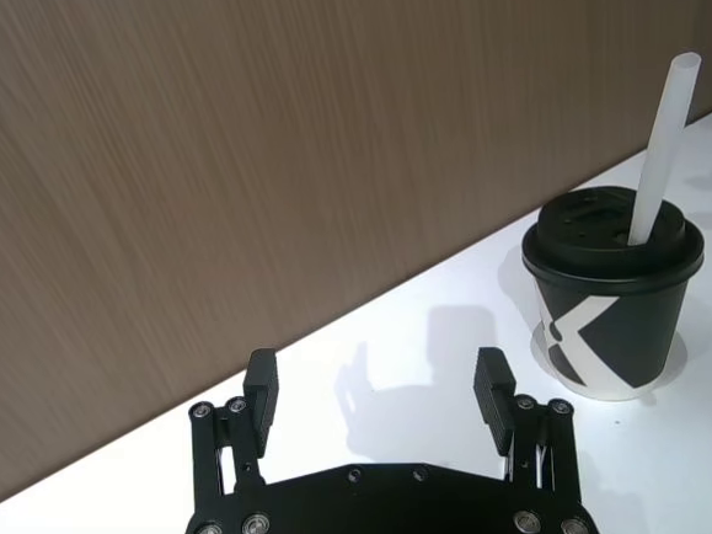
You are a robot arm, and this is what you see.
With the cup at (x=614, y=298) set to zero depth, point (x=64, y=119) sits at 0.04 metres.
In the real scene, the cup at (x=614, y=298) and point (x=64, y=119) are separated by 0.32 metres, point to point.
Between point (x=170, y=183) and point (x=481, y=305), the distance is 0.26 metres.
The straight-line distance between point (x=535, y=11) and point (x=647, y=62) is 0.19 metres.
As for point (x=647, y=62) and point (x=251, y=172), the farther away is point (x=647, y=62).
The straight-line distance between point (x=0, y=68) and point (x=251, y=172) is 0.15 metres.
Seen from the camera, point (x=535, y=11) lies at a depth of 0.44 metres.
